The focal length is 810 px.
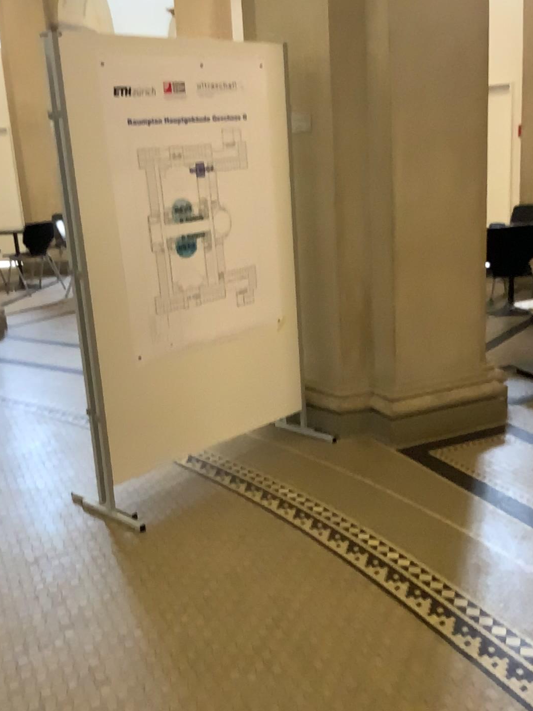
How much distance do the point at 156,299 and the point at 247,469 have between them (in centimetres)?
96

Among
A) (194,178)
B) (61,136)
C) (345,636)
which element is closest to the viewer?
(345,636)

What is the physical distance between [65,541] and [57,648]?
29.5 inches

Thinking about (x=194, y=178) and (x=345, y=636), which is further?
(x=194, y=178)

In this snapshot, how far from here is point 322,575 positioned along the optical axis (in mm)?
2879

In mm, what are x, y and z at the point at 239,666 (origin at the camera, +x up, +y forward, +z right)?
(-926, 2400, -80)

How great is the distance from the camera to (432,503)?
134 inches

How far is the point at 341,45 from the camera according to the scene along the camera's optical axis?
384cm

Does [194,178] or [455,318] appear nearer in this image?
[194,178]

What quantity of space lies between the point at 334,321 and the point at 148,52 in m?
1.58

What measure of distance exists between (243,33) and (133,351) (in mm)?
2071

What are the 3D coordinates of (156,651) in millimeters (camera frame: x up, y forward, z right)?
(-915, 2501, -341)

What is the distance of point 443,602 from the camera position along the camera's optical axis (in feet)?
8.68

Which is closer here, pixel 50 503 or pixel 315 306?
pixel 50 503

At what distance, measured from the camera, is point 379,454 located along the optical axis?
3.97m

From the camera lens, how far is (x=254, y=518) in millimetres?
3377

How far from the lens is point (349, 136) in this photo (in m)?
3.92

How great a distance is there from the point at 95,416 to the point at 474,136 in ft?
7.50

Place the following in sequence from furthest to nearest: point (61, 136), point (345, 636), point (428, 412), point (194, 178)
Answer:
1. point (428, 412)
2. point (194, 178)
3. point (61, 136)
4. point (345, 636)

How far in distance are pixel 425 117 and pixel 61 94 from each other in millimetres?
1709

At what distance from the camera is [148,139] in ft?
11.0

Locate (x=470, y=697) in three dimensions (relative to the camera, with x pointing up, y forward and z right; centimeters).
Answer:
(-94, 220, 56)

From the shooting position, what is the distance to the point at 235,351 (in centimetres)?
390
